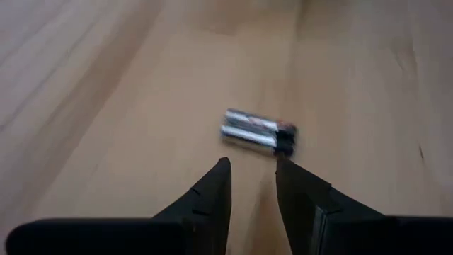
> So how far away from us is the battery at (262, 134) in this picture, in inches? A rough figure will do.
Roughly 5 in.
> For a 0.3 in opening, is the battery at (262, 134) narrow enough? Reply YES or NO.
NO.
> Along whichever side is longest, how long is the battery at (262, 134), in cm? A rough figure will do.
I'd say 4 cm.
